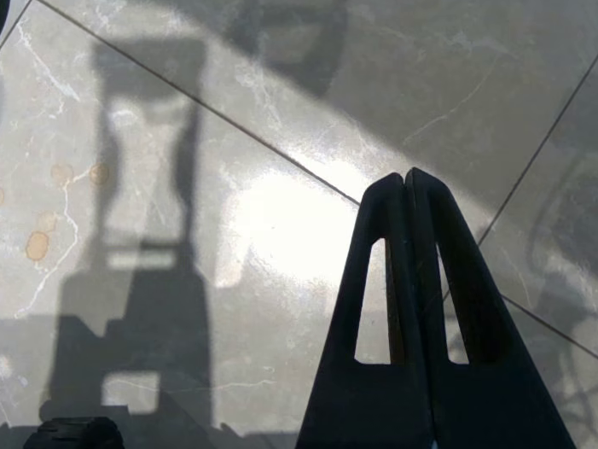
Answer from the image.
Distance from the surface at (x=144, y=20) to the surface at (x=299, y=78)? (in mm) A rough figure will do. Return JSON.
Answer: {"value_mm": 196}
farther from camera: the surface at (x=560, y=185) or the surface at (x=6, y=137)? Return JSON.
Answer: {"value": "surface at (x=6, y=137)"}
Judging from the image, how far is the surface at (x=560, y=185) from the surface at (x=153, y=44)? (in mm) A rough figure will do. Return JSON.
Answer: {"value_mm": 494}
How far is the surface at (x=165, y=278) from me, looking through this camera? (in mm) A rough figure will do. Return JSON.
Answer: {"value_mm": 648}
